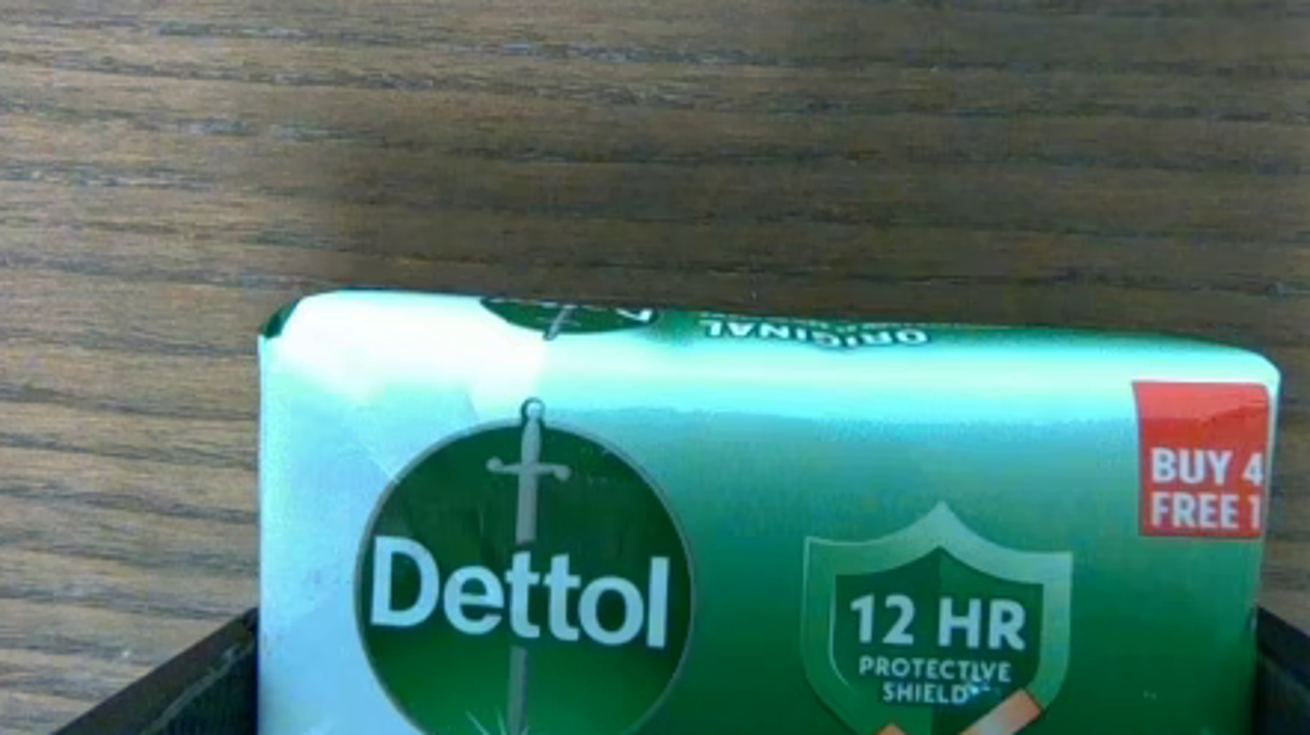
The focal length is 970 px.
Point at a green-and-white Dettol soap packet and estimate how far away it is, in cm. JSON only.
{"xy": [733, 579], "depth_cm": 7.7}
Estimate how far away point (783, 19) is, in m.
0.106
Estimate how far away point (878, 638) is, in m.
0.076
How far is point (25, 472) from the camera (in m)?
0.108
